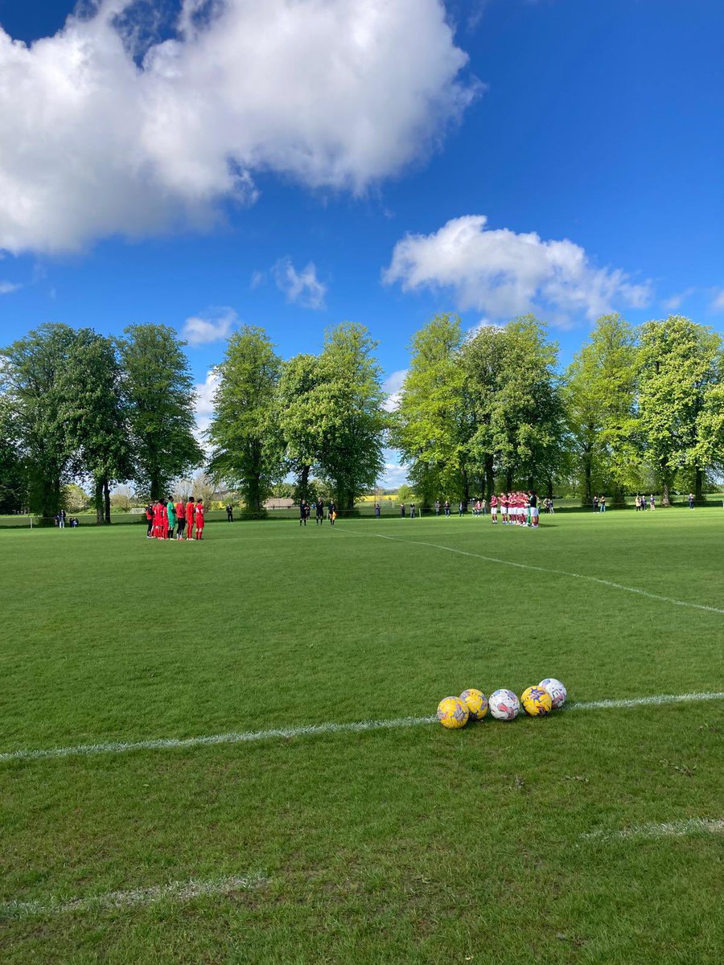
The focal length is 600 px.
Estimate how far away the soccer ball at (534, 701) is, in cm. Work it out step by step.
Edges: (520, 701), (552, 701)
Physical size ≈ 26.1 cm
Apparent size = 552 − 520 = 32 px
Depth = focal length × physical size / apparent size = 600 × 26.1 / 32 = 489.4 cm
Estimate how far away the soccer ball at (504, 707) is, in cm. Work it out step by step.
Edges: (488, 705), (520, 705)
Physical size ≈ 25.7 cm
Apparent size = 520 − 488 = 32 px
Depth = focal length × physical size / apparent size = 600 × 25.7 / 32 = 481.9 cm
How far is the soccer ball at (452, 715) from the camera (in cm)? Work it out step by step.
Edges: (452, 696), (452, 729)
Physical size ≈ 25.8 cm
Apparent size = 729 − 696 = 33 px
Depth = focal length × physical size / apparent size = 600 × 25.8 / 33 = 469.1 cm
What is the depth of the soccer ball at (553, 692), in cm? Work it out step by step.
Edges: (544, 678), (563, 706)
Physical size ≈ 27.9 cm
Apparent size = √((563 − 544)² + (706 − 678)²) = 34 px
Depth = focal length × physical size / apparent size = 600 × 27.9 / 34 = 492.4 cm
